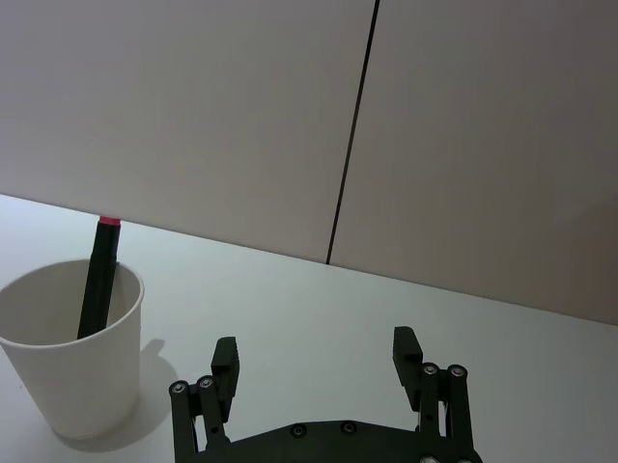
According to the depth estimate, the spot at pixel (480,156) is 48.2 cm from the camera.
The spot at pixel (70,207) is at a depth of 62.6 cm.
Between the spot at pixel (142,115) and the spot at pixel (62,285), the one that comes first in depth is the spot at pixel (62,285).
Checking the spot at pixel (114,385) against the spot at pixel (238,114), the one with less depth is the spot at pixel (114,385).
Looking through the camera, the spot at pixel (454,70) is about 44.0 cm away.
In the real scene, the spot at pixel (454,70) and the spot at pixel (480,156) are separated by 11.3 cm, point to point.
